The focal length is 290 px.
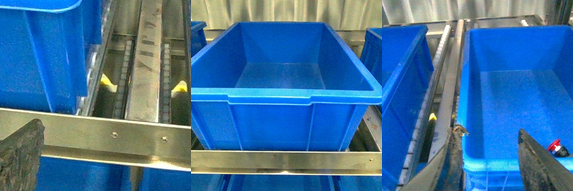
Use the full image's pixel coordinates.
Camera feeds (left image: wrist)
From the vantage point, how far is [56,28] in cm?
24.0

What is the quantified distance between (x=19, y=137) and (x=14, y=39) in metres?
0.182

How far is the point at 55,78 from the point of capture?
0.295 m

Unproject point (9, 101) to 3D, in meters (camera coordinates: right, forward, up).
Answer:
(-0.094, 0.340, -0.006)

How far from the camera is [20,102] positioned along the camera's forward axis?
0.337 meters

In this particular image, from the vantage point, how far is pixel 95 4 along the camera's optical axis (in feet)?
1.138

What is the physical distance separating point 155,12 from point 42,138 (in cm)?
38.6

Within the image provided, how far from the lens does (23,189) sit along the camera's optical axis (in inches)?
3.61

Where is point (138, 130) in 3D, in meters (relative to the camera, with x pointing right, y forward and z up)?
(0.044, 0.302, -0.036)

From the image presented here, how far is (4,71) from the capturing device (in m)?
0.300

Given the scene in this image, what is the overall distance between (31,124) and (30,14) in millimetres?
151

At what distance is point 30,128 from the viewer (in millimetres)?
100

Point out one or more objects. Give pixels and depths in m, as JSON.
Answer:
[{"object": "bin", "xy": [13, 1], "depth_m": 0.215}]

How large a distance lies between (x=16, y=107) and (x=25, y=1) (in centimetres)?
15.9

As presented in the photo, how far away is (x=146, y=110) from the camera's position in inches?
12.52
